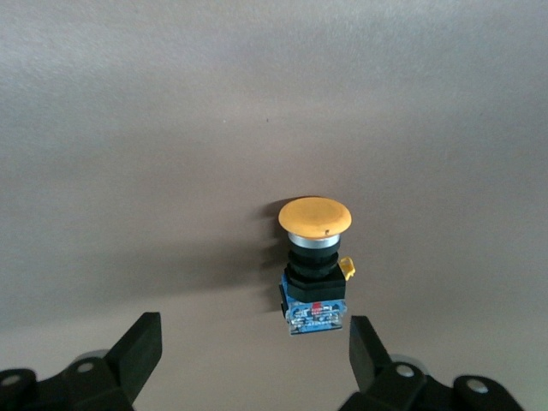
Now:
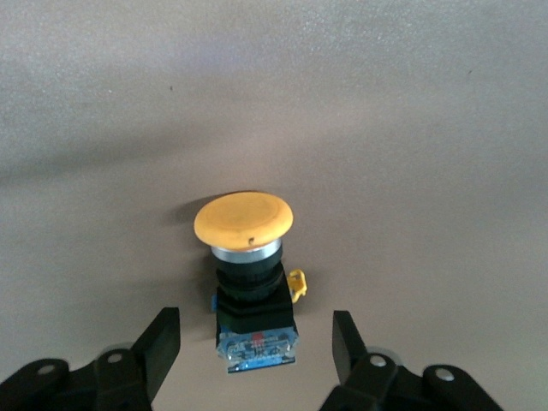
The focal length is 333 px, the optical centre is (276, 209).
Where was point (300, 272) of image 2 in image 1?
[349, 259]
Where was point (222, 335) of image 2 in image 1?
[290, 304]
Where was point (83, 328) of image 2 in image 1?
[176, 298]
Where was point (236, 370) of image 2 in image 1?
[297, 332]
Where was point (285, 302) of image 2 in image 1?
[340, 280]
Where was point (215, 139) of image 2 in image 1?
[295, 158]
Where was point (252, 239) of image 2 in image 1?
[327, 231]
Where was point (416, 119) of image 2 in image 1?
[441, 147]
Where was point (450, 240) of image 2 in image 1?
[461, 239]
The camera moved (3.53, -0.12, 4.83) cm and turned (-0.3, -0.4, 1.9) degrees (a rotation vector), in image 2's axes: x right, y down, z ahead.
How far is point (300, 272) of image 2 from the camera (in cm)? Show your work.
In image 1: (349, 259)
Lens distortion: small
Corrected for the turn = (349, 259) rotated by (0.3, 0.4, -1.9) degrees = (353, 255)
Disparity in x = 353 - 300 = 53 px
Pixels from centre = 353 - 276 = 77 px
Depth = (focal length · move right - pixels from centre · move ahead) / disparity = (333 · 3.53 - 77 · 4.83) / 53 = (1175.49 - 371.91) / 53 = 803.58 / 53 = 15.2 cm
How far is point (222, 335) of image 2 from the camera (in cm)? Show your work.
In image 1: (290, 304)
Lens distortion: small
Corrected for the turn = (290, 304) rotated by (0.3, 0.4, -1.9) degrees = (295, 302)
Disparity in x = 295 - 222 = 73 px
Pixels from centre = 295 - 276 = 19 px
Depth = (focal length · move right - pixels from centre · move ahead) / disparity = (333 · 3.53 - 19 · 4.83) / 73 = (1175.49 - 91.77) / 73 = 1083.72 / 73 = 14.8 cm
